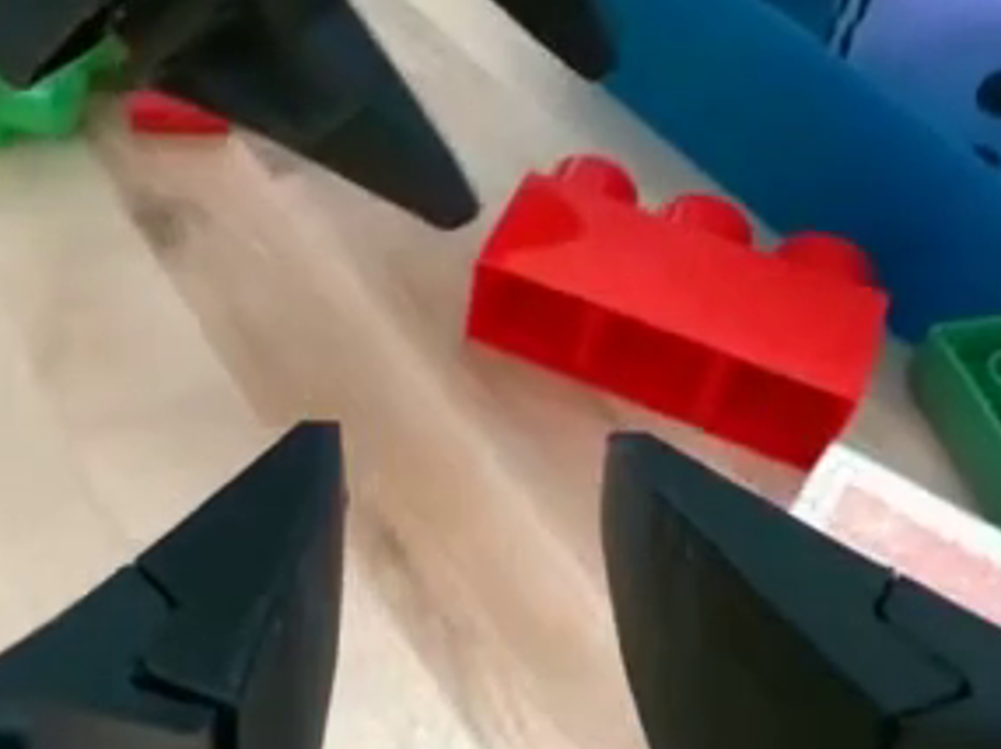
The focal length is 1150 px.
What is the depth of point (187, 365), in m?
0.30
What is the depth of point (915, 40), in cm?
30.0
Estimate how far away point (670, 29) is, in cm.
33.7
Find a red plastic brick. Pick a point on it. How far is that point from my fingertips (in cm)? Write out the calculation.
Where the fingertips would meet: at (481, 472), depth: about 10.9 cm
Red plastic brick: at (722, 330), depth: about 27.3 cm
Forward = object depth - fingertip depth = 27.3 - 10.9 = 16.4 cm
Right of the fingertips: about 7.4 cm
Down from the fingertips: about -0.6 cm
Total distance = sqrt(forward^2 + right^2 + down^2) = sqrt(16.4^2 + 7.4^2 + (-0.6)^2) = 18.0 cm
